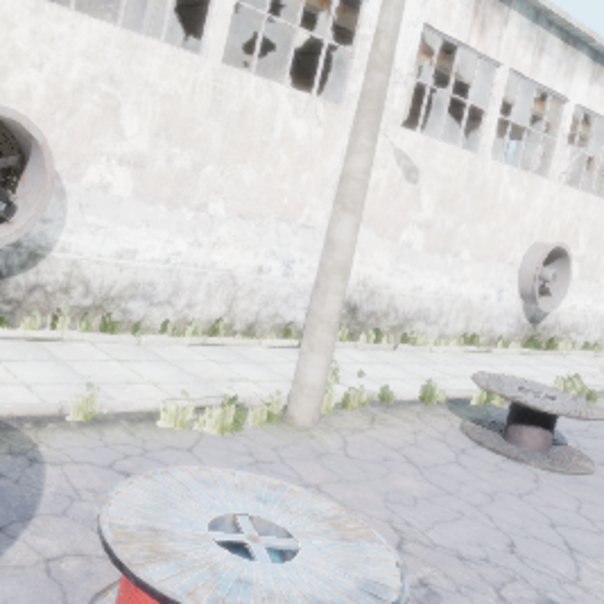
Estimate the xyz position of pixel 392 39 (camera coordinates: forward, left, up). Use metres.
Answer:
(10.03, -1.28, 3.79)

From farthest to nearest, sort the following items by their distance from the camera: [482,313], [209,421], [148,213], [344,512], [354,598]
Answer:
[482,313], [148,213], [209,421], [344,512], [354,598]

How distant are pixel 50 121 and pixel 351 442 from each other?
6941 mm

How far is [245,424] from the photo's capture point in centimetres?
1020

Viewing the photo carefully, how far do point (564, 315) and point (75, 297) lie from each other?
18.4 metres

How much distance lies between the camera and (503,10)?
63.2 ft

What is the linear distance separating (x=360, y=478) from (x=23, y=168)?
7.29m

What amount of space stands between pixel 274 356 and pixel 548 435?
516 centimetres

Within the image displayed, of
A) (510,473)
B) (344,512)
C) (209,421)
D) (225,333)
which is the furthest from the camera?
(225,333)

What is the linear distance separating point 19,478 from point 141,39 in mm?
8141

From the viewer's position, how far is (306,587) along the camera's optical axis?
470 cm

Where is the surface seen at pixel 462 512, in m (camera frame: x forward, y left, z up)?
(9.05, -1.82, -2.35)

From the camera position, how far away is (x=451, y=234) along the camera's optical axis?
20.1 meters

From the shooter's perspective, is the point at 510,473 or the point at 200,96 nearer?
the point at 510,473

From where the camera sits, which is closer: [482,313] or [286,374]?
[286,374]

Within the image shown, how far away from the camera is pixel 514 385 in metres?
12.7

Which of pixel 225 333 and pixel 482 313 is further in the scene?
pixel 482 313

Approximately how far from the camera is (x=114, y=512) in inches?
194

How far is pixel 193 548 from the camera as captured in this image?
4.79 m

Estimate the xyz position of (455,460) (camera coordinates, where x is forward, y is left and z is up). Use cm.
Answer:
(1094, -213, -215)

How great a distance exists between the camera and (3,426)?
26.5ft

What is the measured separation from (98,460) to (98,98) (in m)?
6.70

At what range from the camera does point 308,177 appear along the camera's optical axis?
1584 centimetres
